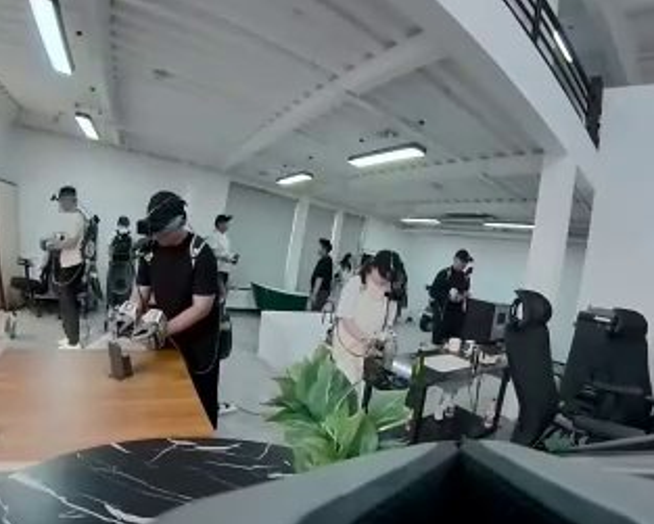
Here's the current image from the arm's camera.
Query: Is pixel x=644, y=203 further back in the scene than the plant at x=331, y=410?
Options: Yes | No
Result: Yes
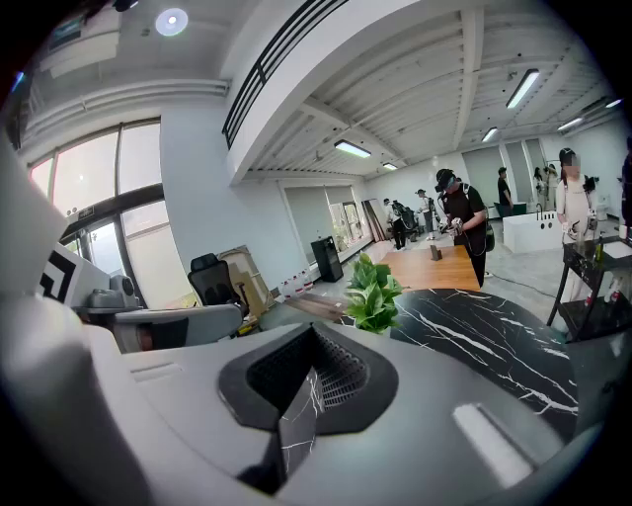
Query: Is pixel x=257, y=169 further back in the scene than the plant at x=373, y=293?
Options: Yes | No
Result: Yes
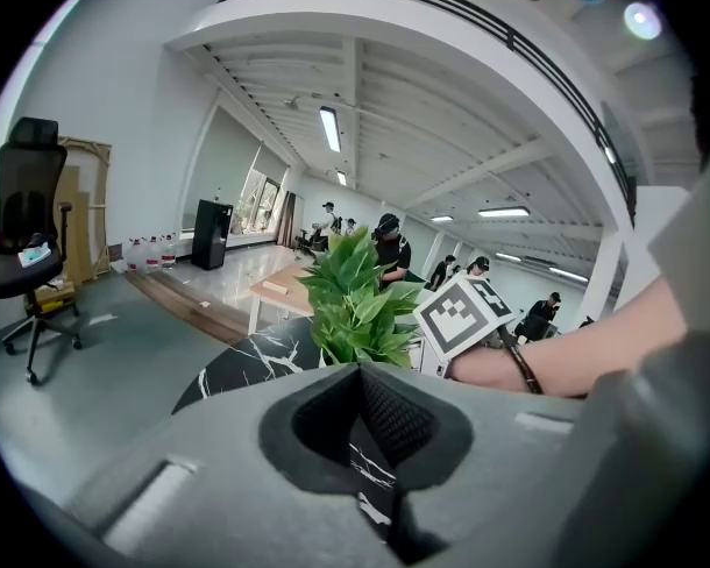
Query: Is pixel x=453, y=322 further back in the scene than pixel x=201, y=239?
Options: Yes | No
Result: No
